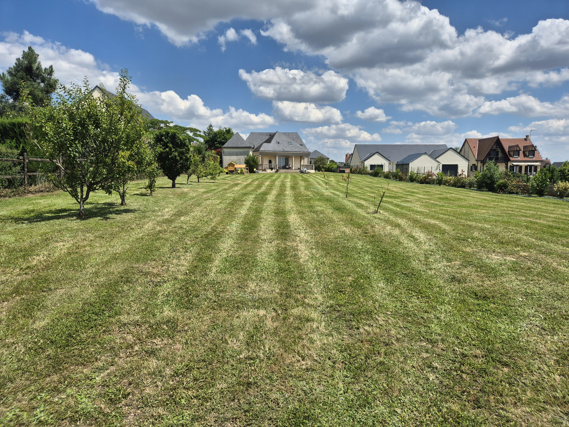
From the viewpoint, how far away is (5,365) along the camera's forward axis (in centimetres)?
280

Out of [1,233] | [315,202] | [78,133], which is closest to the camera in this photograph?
[1,233]

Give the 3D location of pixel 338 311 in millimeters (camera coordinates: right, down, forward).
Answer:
(762, 1377, 3873)

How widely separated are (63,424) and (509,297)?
5550 mm

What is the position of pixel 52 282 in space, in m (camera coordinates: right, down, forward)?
(-3.58, 1.06, 4.27)

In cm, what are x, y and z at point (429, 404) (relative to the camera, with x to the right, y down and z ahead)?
(133, 176, 255)

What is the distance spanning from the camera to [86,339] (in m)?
3.18

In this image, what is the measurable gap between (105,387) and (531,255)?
7418mm

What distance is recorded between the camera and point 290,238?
684cm

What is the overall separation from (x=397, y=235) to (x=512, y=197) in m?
13.3

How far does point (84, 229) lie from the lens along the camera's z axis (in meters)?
6.67

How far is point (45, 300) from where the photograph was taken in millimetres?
3834

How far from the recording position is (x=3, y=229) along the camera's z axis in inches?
247

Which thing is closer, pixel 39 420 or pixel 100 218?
pixel 39 420

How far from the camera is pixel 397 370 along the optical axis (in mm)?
2885

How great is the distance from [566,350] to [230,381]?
149 inches

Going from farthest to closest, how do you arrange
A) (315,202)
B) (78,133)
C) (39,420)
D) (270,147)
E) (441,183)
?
(270,147) > (441,183) > (315,202) > (78,133) > (39,420)

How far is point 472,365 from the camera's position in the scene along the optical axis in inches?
117

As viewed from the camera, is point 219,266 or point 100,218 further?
point 100,218

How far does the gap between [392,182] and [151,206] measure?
73.9ft

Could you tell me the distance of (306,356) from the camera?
3.09 meters

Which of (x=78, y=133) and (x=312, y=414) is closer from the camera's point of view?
(x=312, y=414)

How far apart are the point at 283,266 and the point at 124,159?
19.8 feet
